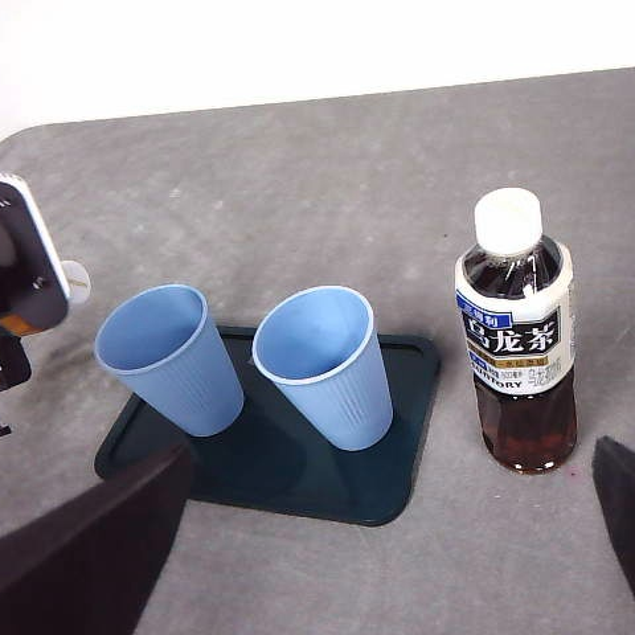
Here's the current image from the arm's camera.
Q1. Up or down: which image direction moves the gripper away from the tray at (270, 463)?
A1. Up.

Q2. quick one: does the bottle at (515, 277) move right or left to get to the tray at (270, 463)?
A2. Left.

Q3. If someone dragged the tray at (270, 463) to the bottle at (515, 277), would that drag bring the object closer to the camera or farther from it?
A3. Closer.

